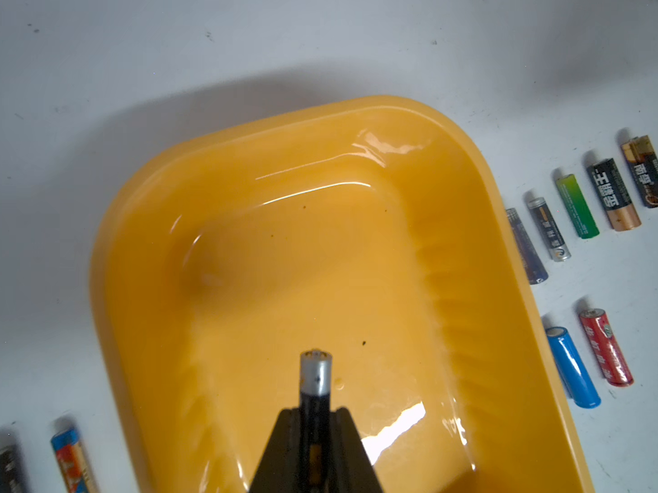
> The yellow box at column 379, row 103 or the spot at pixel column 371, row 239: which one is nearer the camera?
The yellow box at column 379, row 103
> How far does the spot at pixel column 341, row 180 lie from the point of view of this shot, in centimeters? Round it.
Approximately 18 centimeters
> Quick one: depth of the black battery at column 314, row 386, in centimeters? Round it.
Approximately 9 centimeters
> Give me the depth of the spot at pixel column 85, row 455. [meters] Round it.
Approximately 0.15 meters
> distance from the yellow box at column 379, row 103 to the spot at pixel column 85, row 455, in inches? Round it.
Approximately 8 inches
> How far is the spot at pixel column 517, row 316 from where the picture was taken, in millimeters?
Approximately 139 millimeters
